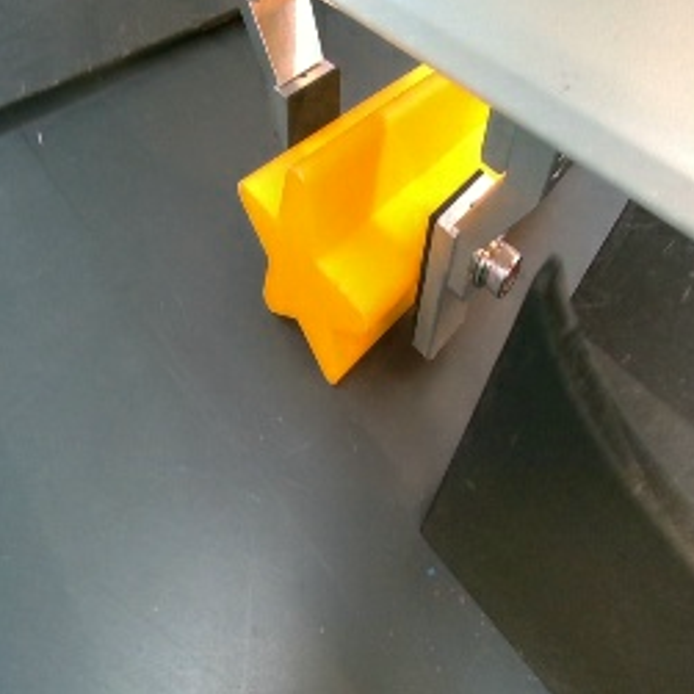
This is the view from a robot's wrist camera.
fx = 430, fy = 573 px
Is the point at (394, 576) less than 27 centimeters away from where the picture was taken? Yes
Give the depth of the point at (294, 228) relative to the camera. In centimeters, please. Roughly 12.1 centimeters
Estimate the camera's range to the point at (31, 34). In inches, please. Roughly 7.2 inches
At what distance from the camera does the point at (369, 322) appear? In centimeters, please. Roughly 11.6 centimeters
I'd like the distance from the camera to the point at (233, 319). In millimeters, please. Roughly 148 millimeters
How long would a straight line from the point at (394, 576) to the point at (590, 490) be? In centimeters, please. Roughly 6.0 centimeters
